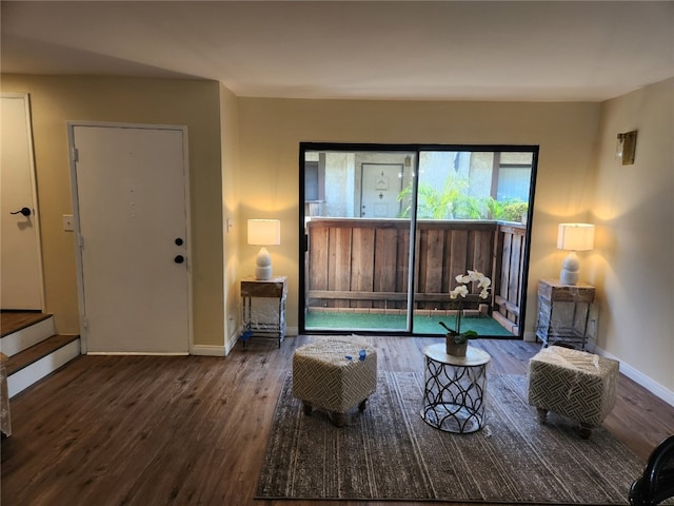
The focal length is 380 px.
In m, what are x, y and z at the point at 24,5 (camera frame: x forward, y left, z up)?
(2.02, 1.66, 1.31)

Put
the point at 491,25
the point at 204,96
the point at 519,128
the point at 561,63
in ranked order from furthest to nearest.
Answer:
the point at 519,128 > the point at 204,96 > the point at 561,63 > the point at 491,25

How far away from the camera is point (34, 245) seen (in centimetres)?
344

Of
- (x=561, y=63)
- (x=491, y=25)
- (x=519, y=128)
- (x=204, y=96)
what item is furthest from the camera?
(x=519, y=128)

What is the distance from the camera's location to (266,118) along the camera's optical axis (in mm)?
3930

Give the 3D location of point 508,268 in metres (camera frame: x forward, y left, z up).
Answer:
(4.46, -2.01, -0.18)

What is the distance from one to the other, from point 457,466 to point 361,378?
0.76 meters

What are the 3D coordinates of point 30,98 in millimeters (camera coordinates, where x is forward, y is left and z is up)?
(3283, 2649, 1331)

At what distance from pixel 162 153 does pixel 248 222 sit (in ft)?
3.26

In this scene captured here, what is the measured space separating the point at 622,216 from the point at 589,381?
1915 mm

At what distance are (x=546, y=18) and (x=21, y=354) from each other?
171 inches

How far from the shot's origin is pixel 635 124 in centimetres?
338

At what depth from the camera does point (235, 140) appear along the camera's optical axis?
151 inches

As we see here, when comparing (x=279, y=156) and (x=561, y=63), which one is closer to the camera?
(x=561, y=63)

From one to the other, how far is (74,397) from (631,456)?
147 inches

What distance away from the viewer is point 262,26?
220 centimetres

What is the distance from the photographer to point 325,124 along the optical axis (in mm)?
3947

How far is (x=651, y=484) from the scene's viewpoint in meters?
1.05

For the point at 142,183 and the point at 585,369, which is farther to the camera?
the point at 142,183

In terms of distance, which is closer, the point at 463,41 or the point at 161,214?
the point at 463,41

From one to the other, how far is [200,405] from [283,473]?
3.26 feet

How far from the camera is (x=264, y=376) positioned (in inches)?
128

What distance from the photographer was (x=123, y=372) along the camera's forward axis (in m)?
3.25
